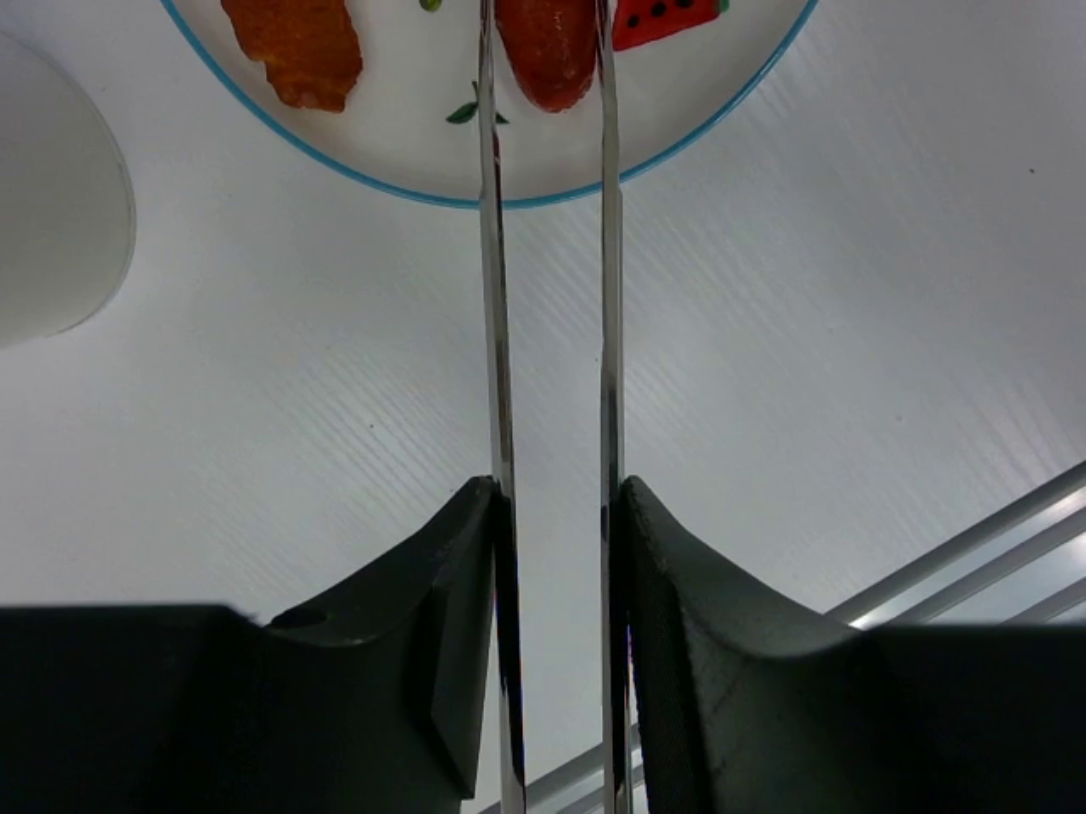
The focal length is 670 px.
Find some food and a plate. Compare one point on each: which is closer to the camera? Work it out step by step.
Food: pixel (302, 41), depth ≈ 18.4 cm
Plate: pixel (394, 143), depth ≈ 20.6 cm
Comparison: 18.4 < 20.6
Closer: food
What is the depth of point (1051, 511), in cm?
25.3
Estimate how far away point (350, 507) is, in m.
0.264
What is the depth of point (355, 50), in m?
0.192
